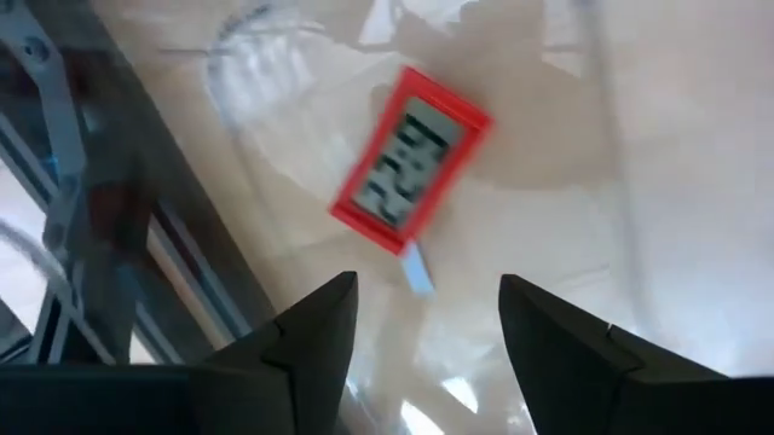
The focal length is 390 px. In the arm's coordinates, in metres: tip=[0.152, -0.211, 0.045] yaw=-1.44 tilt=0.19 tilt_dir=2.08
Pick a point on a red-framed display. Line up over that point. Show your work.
Red-framed display: pixel (411, 162)
Going straight down, the gripper lands at: (440, 210)
Gap right in the image ≈ -0.010 m
Gap up in the image ≈ 0.024 m
Image right, in the arm's axes = (cos(yaw), sin(yaw)) = (cos(-1.44), sin(-1.44)) = (0.130, -0.991)
Image up, in the arm's axes = (-sin(yaw), cos(yaw)) = (0.991, 0.130)
Move = gap right * image right + gap up * image up = -0.010 * (0.130, -0.991) + 0.024 * (0.991, 0.130) = (0.022, 0.013) m
Goal = tip + move = (0.152, -0.211) + (0.022, 0.013) = (0.174, -0.198) m
Length of the move = sqrt(0.022^2 + 0.013^2) = 0.026 m
Already lined up (within 0.02 m)? 0.026 >= 0.02, so no
